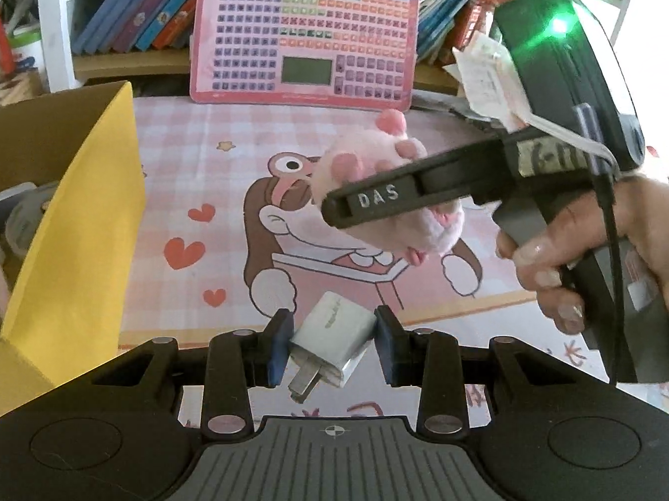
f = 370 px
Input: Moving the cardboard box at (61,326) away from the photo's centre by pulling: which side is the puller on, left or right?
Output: left
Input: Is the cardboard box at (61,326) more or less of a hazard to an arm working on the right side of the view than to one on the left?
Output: less
